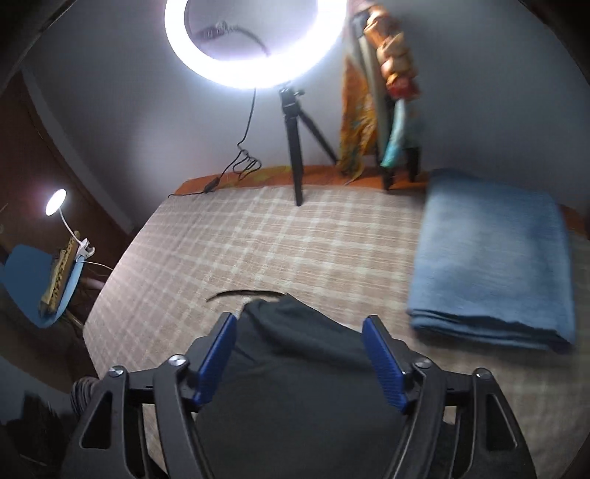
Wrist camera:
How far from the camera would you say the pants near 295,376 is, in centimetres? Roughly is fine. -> Approximately 22 cm.
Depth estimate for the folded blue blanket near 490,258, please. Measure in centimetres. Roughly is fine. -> Depth: 21 cm.
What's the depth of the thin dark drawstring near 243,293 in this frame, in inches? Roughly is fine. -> It's about 13 in away.
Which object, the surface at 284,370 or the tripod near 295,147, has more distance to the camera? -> Looks like the tripod near 295,147.
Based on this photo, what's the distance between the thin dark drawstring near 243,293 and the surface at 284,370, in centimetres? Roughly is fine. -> Approximately 14 cm.
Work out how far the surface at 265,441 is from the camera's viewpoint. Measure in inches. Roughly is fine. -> Depth: 7 in.
